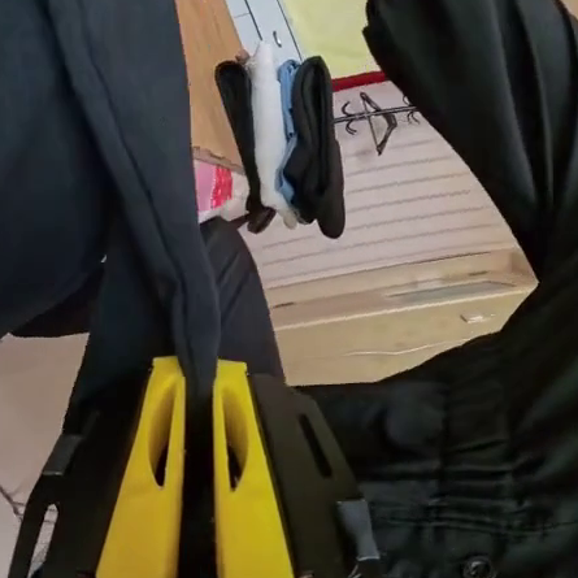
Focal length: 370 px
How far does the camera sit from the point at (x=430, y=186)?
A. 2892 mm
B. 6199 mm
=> A. 2892 mm
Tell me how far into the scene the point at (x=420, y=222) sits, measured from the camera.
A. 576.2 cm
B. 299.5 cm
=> B. 299.5 cm
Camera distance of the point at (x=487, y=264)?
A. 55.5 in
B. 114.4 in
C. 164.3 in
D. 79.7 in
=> B. 114.4 in
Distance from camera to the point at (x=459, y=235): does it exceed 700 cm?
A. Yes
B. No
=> B. No
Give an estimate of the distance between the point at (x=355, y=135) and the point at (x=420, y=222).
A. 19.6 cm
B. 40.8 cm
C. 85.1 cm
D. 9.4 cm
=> C. 85.1 cm
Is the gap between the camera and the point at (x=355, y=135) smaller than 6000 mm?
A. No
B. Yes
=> B. Yes
